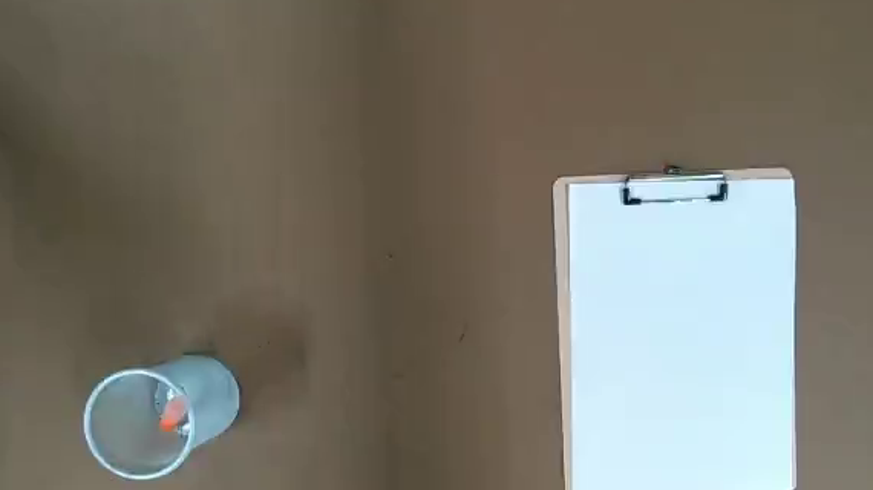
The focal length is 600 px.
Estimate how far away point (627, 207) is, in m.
0.556
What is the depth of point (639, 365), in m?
0.565
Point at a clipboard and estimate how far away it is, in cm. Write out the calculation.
Pixel: (677, 258)
Endpoints: (560, 337), (794, 328)
Span in the image = √((794 - 560)² + (337 - 328)²) = 234 px
Physical span ≈ 22.4 cm
Distance from the camera = focal length · physical span / span in the image = 600 · 22.4 / 234 = 57.4 cm
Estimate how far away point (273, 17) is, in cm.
55.0
